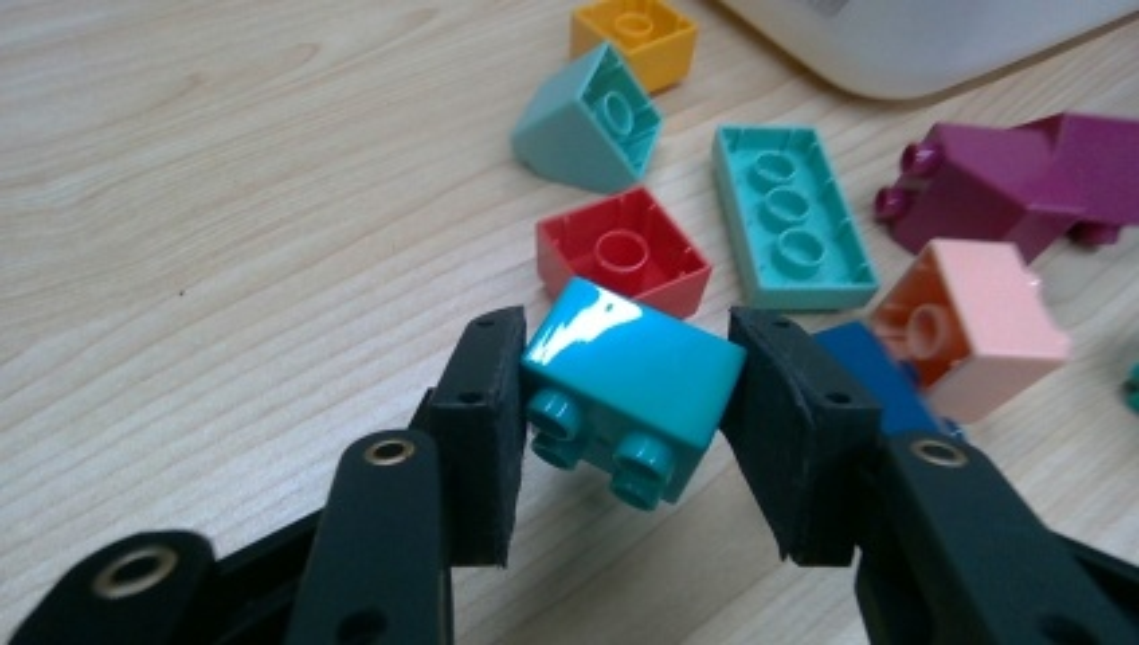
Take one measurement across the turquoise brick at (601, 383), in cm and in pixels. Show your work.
Physical size ≈ 2.8 cm
Opposite edges: (530, 348), (711, 438)
Apparent size = √((711 - 530)² + (438 - 348)²) = 202 px
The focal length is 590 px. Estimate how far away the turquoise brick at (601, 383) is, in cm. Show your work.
Depth = focal length × physical size / apparent size = 590 × 2.8 / 202 = 8.2 cm
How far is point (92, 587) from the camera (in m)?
0.051
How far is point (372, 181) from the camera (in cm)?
18.2
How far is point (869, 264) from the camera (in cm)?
15.1
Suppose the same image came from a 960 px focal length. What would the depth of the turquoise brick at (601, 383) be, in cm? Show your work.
Depth = focal length × physical size / apparent size = 960 × 2.8 / 202 = 13.3 cm
